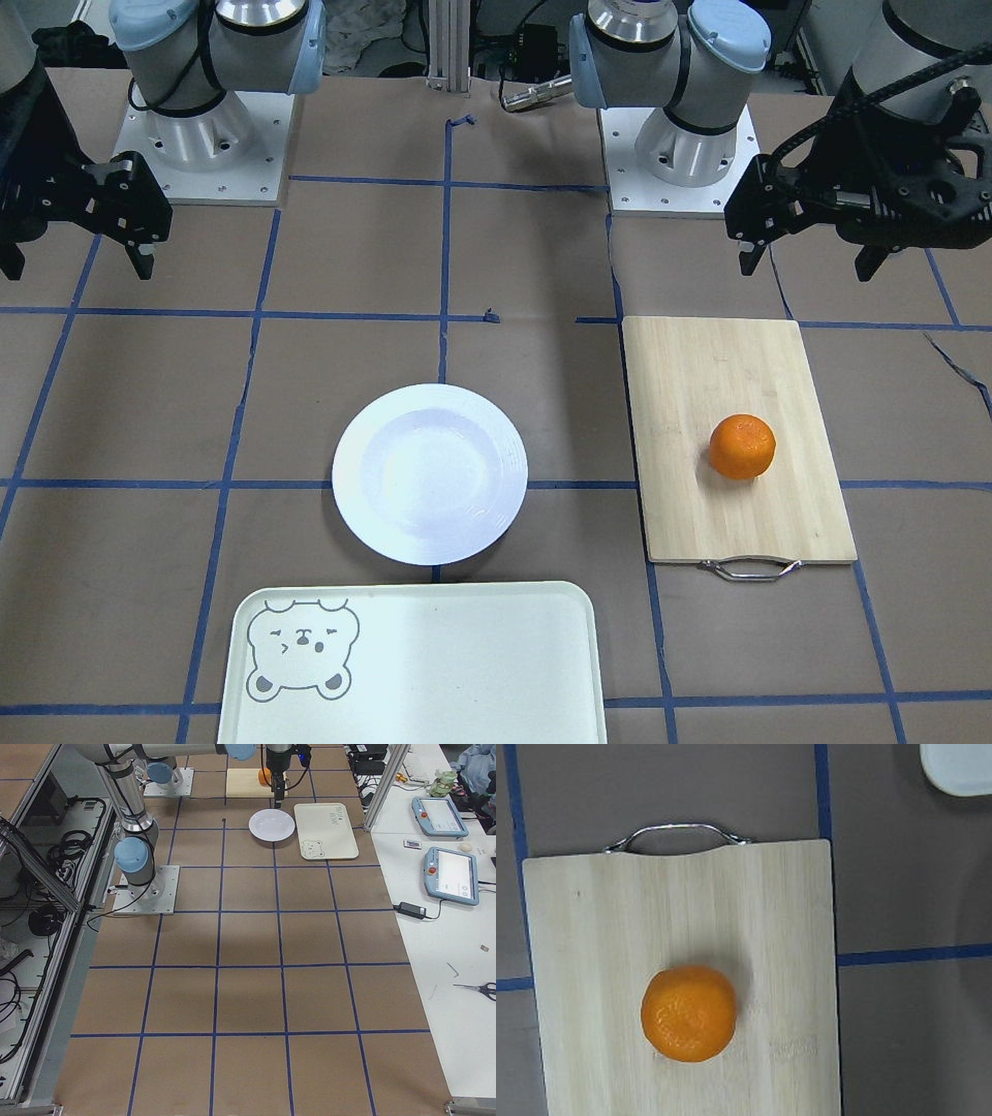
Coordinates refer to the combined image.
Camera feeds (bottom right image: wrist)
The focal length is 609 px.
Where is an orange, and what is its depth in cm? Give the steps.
Location: (690, 1013)
Edge pixels: (689, 965), (689, 1063)
Apparent span = 1063 - 965 = 98 px
Actual span: about 7.0 cm
Depth = focal length * actual span / apparent span = 609 * 7.0 / 98 = 43.5 cm
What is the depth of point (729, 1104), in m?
0.496
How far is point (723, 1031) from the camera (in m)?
0.434
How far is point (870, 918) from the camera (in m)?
0.479
